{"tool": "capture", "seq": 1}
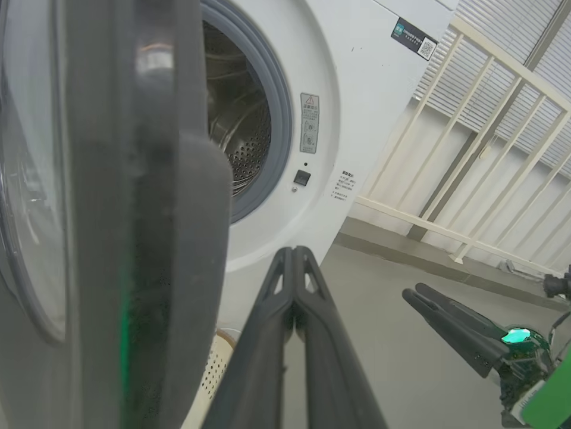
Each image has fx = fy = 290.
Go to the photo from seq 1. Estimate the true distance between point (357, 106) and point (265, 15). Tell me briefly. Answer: roughly 16.0 cm
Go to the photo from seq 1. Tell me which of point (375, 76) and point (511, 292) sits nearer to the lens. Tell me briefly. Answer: Point (375, 76), I think.
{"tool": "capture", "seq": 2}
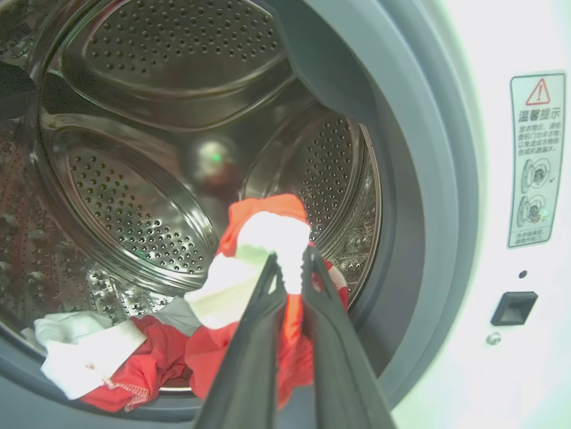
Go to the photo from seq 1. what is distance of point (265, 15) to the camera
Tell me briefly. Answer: Looks like 35.9 cm.
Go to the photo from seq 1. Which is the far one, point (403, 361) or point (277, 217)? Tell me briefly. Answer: point (403, 361)
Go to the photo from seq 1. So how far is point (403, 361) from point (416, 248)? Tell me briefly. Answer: approx 97.2 cm
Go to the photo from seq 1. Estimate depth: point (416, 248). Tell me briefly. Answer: Approximately 174.4 cm.
